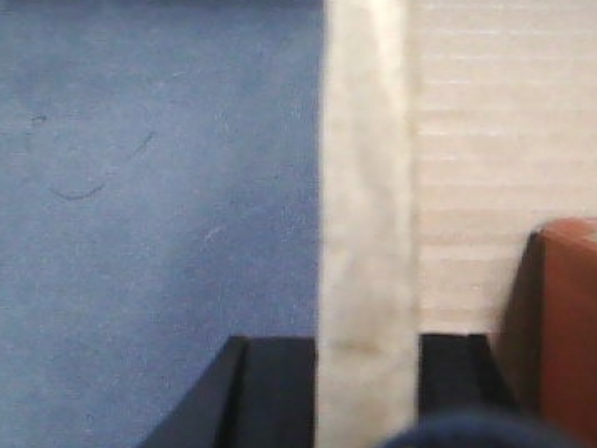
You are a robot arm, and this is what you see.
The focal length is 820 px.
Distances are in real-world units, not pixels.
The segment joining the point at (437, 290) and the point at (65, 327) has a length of 15.5 inches.
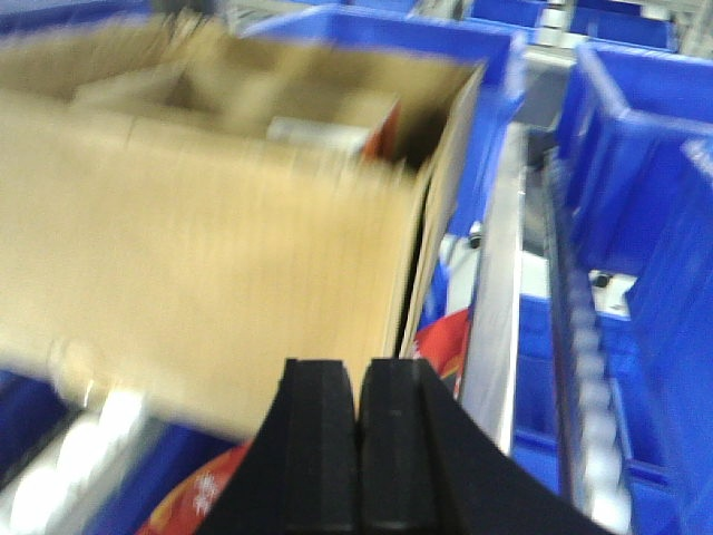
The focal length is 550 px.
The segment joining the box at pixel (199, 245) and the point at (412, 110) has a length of 12.0 inches.
